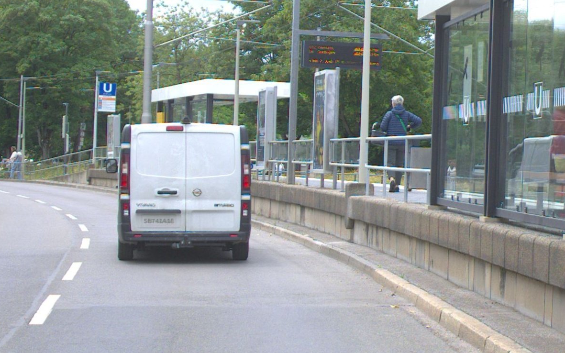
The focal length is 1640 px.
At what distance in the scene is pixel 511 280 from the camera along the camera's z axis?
50.2ft

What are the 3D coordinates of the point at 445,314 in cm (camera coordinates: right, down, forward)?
(154, 129, 1540)

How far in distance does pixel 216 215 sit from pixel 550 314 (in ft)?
29.9

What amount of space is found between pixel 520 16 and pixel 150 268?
7903mm

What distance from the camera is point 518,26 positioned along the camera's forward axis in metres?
16.1

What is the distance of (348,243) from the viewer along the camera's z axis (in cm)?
2600

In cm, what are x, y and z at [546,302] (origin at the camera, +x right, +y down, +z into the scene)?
(221, 105, 1370)

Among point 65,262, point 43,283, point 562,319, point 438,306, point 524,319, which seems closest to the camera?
point 562,319

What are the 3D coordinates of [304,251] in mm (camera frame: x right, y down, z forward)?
(357, 1177, 25965)

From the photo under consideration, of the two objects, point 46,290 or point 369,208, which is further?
point 369,208

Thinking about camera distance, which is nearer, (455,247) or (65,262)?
(455,247)

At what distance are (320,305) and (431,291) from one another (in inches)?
48.9

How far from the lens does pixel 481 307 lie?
1528cm

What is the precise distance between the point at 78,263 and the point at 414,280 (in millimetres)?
6117

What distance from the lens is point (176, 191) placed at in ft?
72.4

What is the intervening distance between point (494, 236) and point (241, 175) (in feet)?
23.3

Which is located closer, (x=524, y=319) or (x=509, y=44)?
(x=524, y=319)

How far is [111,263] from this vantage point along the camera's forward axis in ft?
75.1

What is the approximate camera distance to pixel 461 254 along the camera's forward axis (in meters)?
18.1

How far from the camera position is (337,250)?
25089 millimetres

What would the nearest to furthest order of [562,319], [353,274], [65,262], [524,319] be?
1. [562,319]
2. [524,319]
3. [353,274]
4. [65,262]

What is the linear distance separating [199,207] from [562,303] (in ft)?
31.4

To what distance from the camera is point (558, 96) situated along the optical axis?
14.2 metres
